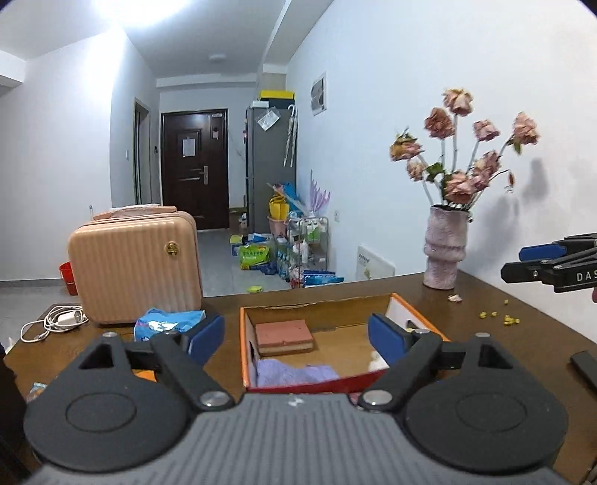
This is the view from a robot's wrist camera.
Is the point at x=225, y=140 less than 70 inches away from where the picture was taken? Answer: no
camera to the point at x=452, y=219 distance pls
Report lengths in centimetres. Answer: 67.4 centimetres
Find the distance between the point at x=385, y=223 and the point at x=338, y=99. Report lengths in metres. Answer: 1.045 metres
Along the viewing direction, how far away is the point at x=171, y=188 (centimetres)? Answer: 433.0 centimetres
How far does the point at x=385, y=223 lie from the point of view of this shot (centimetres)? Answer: 144.6 centimetres
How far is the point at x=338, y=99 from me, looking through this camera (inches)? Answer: 71.8 inches
